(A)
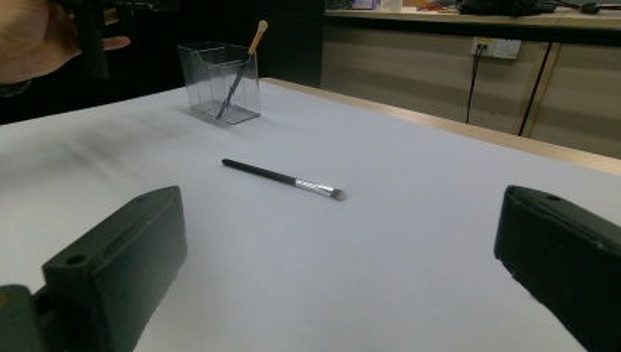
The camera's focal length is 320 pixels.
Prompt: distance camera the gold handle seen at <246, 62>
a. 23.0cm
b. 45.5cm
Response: b.

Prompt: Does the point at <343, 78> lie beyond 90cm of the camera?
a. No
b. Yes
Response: b.

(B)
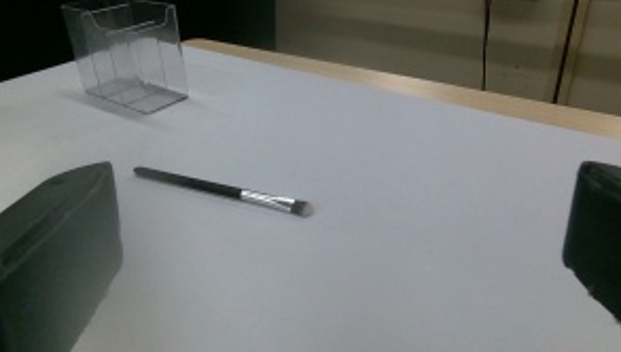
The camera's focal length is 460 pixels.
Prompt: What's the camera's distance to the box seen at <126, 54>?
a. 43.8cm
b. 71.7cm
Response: a.

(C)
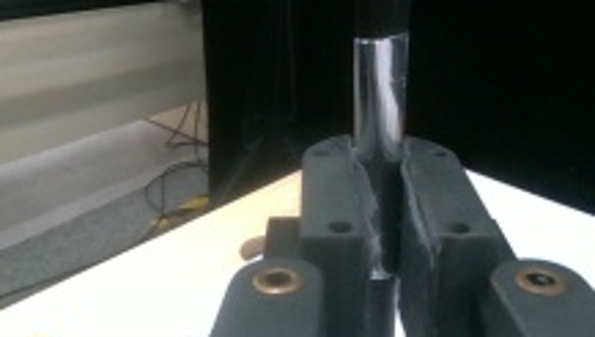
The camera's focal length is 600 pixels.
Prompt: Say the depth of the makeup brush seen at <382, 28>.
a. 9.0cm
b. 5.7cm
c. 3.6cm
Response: a.

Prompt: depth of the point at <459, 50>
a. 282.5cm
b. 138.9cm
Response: b.

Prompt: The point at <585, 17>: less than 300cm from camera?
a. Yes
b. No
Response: a.

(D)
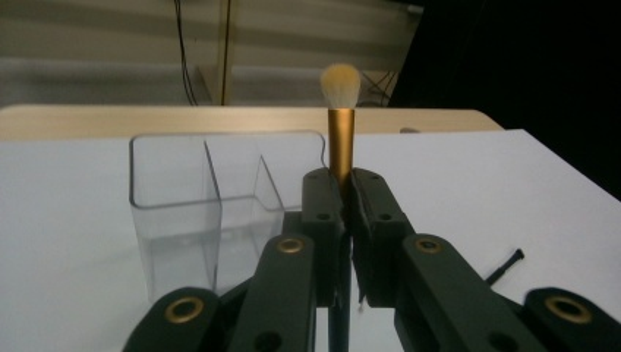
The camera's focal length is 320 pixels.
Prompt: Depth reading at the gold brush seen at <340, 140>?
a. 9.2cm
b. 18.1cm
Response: a.

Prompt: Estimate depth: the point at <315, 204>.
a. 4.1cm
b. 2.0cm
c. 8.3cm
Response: c.

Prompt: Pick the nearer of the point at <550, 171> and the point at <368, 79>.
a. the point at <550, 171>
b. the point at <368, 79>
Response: a.

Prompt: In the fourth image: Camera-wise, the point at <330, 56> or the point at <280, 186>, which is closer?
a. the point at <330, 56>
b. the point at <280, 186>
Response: b.

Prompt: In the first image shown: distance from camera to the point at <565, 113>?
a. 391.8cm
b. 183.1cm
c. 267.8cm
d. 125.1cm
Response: d.

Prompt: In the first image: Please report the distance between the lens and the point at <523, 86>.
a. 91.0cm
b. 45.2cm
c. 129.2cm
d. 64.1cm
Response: c.

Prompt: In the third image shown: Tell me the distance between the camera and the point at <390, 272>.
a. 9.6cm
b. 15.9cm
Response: a.

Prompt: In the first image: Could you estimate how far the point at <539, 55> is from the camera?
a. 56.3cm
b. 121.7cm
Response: b.

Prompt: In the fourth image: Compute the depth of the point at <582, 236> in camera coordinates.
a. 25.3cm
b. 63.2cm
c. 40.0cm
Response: c.

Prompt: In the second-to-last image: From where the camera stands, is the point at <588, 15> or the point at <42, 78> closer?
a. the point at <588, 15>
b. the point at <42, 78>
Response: a.

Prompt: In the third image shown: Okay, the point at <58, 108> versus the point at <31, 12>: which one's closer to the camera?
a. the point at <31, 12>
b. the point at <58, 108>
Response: a.

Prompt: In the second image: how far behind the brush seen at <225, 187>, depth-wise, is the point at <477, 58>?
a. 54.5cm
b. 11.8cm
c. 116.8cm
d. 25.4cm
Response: c.

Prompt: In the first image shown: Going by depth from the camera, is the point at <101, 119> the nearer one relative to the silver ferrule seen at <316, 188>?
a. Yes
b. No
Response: b.

